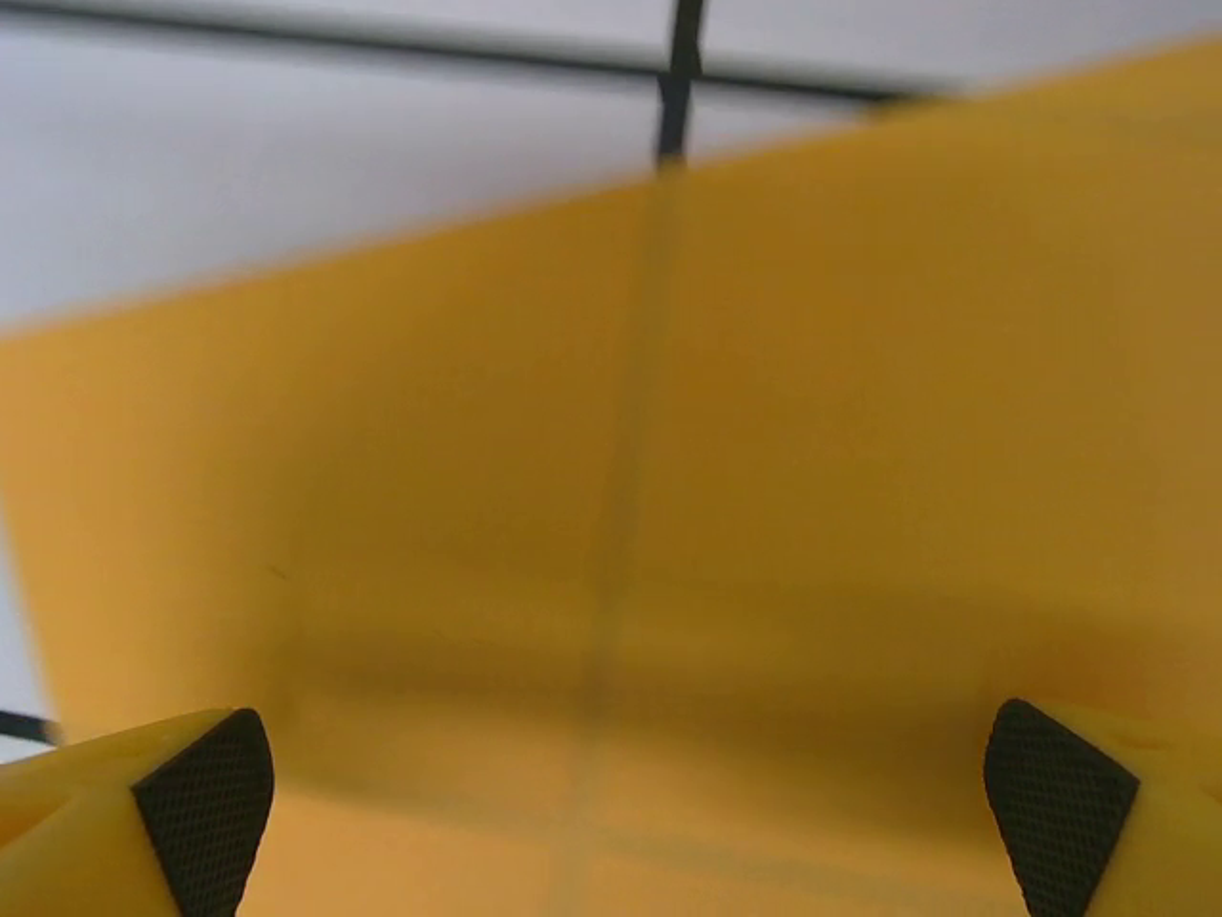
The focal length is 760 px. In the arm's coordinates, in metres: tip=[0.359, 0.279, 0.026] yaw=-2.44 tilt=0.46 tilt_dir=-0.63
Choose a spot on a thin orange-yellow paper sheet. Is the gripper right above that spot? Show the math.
Thin orange-yellow paper sheet: pixel (625, 535)
Where the gripper would land: (633, 720)
Gap right in the image: about -0.001 m
Gap up in the image: about 0.025 m
Image right, in the arm's axes = (cos(yaw), sin(yaw)) = (cos(-2.44), sin(-2.44)) = (-0.764, -0.645)
Image up, in the arm's axes = (-sin(yaw), cos(yaw)) = (0.645, -0.764)
Move = gap right * image right + gap up * image up = -0.001 * (-0.764, -0.645) + 0.025 * (0.645, -0.764) = (0.017, -0.018) m
Target = tip + move = (0.359, 0.279) + (0.017, -0.018) = (0.376, 0.261) m
Distance to move = sqrt(0.017^2 + (-0.018)^2) = 0.025 m
Lined up (within 0.02 m)? 0.025 >= 0.02, so no
